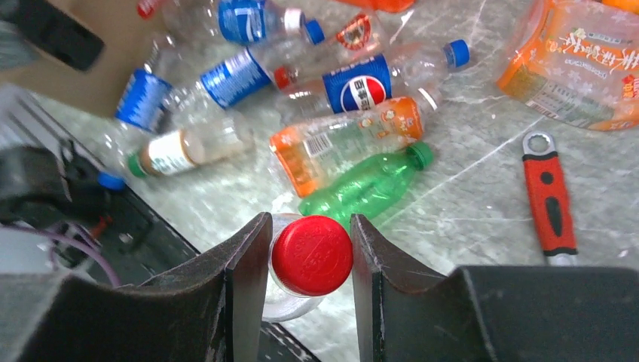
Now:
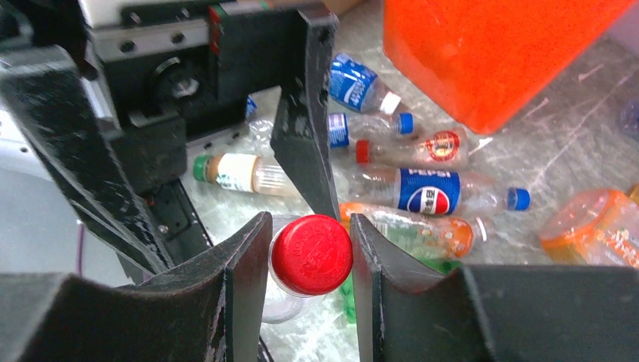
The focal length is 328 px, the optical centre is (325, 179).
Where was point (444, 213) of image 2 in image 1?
[383, 100]
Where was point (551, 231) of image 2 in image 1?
[501, 68]
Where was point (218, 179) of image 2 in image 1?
[154, 165]
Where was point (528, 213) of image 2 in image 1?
[477, 66]
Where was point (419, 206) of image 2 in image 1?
[354, 102]
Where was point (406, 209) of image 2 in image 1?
[342, 111]
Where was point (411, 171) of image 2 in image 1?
[333, 73]
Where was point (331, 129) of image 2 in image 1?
[240, 67]
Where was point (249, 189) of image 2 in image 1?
[188, 162]
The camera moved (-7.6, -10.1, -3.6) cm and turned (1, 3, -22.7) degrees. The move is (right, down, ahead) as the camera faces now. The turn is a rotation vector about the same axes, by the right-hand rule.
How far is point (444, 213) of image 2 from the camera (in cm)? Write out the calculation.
Match in image 1: (383, 100)
Lens distortion: small
Without the rotation = (383, 100) rotated by (-1, -3, 22.7) degrees = (390, 131)
Shift in y = 131 - 213 = -82 px
Pixels from centre = 131 - 179 = -48 px
Depth = (focal length × move down - pixels from centre × move ahead) / shift = (328 × (-10.1) - (-48) × (-3.6)) / (-82) = (-3312.8 - 172.8) / (-82) = -3485.6 / (-82) = 42.5 cm
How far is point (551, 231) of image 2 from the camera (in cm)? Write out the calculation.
Match in image 1: (501, 68)
Lens distortion: small
Without the rotation = (501, 68) rotated by (-1, -3, 22.7) degrees = (506, 148)
Shift in y = 148 - 231 = -83 px
Pixels from centre = 148 - 179 = -31 px
Depth = (focal length × move down - pixels from centre × move ahead) / shift = (328 × (-10.1) - (-31) × (-3.6)) / (-83) = (-3312.8 - 111.6) / (-83) = -3424.4 / (-83) = 41.3 cm
